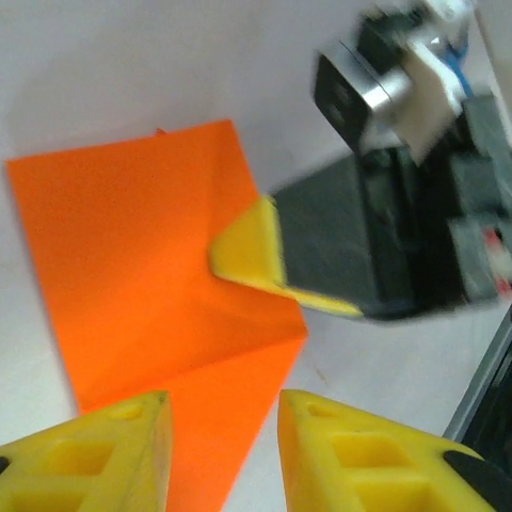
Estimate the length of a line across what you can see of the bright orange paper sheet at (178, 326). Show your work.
Physical span ≈ 15.1 cm
Endpoints: (119, 143), (230, 487)
Span in the image = √((230 - 119)² + (487 - 143)²) = 361 px
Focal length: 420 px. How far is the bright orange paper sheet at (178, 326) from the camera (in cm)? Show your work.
Distance from the camera = focal length · physical span / span in the image = 420 · 15.1 / 361 = 17.6 cm
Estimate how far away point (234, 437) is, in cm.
17.1
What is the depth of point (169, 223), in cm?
18.2
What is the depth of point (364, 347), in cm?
27.7
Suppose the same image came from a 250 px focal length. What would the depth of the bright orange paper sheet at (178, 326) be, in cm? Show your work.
Distance from the camera = focal length · physical span / span in the image = 250 · 15.1 / 361 = 10.5 cm
